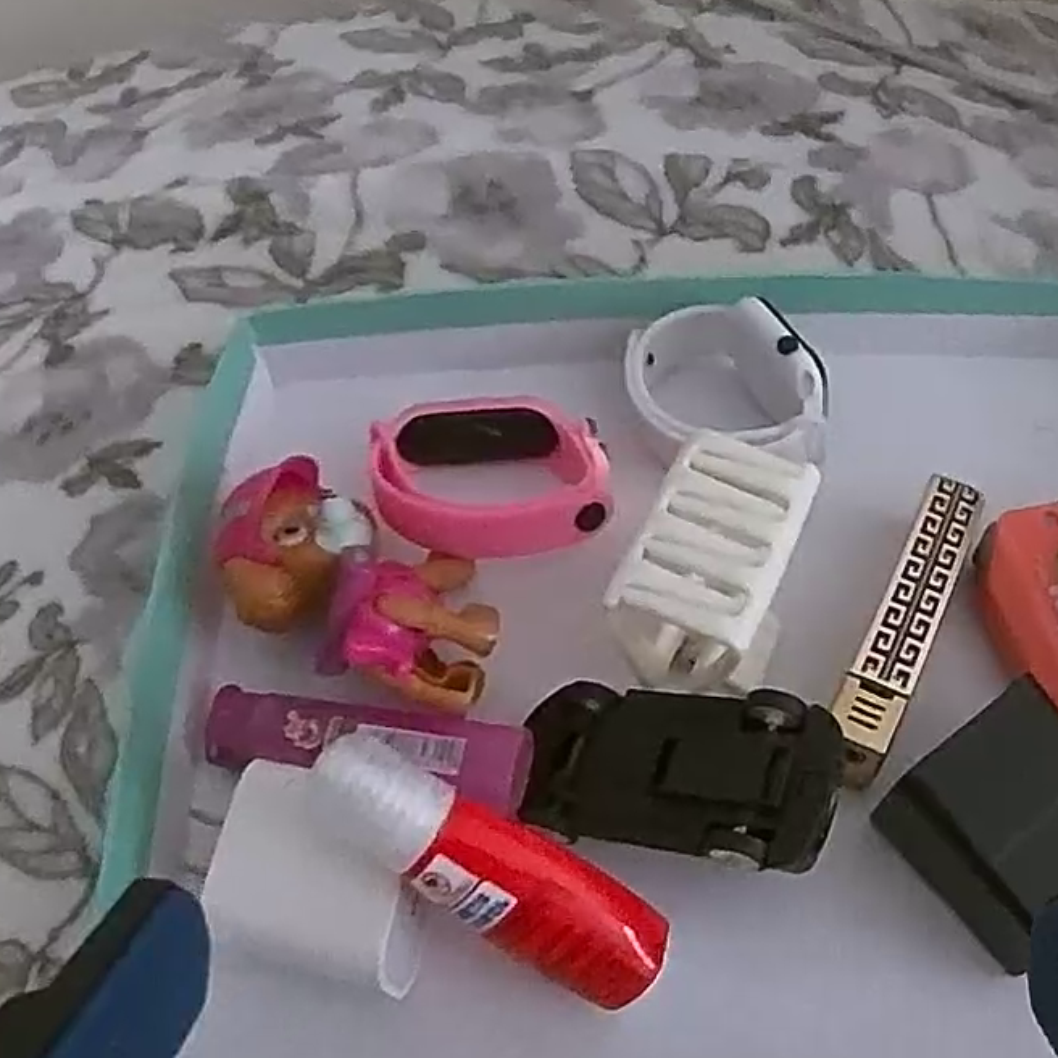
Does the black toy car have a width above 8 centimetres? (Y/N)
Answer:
N
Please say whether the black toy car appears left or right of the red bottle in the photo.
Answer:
right
